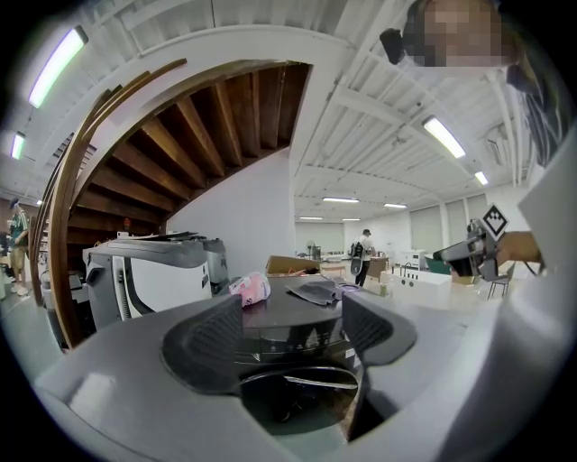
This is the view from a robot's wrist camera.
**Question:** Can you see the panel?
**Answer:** yep

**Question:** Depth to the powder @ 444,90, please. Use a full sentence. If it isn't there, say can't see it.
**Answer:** can't see it

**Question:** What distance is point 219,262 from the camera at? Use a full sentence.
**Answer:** Measured from the camera, point 219,262 is 1.23 m away.

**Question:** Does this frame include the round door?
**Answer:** nope

